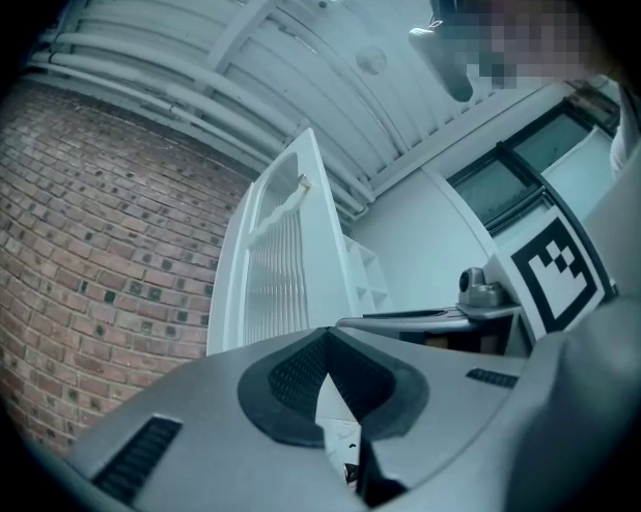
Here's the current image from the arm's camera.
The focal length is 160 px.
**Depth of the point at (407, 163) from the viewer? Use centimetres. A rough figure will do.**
139

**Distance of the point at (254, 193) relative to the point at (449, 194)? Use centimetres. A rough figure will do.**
156

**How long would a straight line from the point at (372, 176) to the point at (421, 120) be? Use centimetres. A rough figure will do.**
82

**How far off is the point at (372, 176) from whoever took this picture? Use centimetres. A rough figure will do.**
168

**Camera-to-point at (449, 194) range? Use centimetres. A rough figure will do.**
111

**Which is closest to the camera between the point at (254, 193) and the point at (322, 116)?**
point at (254, 193)

